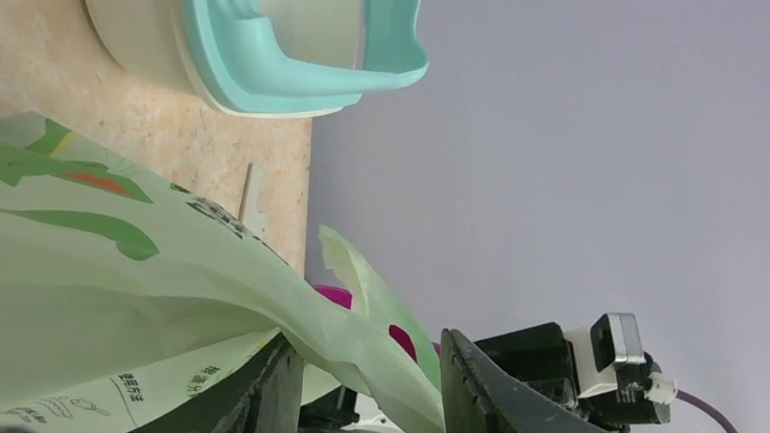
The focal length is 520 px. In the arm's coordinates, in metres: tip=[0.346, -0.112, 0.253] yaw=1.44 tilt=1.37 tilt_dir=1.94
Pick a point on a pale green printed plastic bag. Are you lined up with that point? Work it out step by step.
Pale green printed plastic bag: pixel (71, 294)
Going straight down, the gripper lands at: (211, 321)
Offset right in the picture: about -0.006 m
Offset up in the picture: about 0.007 m
Picture right, in the arm's axes = (cos(yaw), sin(yaw)) = (cos(1.44), sin(1.44)) = (0.130, 0.991)
Picture up, in the arm's axes = (-sin(yaw), cos(yaw)) = (-0.991, 0.130)
Move = offset right * picture right + offset up * picture up = -0.006 * (0.130, 0.991) + 0.007 * (-0.991, 0.130) = (-0.008, -0.005) m
Target = tip + move = (0.346, -0.112) + (-0.008, -0.005) = (0.338, -0.117) m
Distance to move = sqrt((-0.008)^2 + (-0.005)^2) = 0.009 m
Lined up (within 0.02 m)? 0.009 < 0.02, so yes
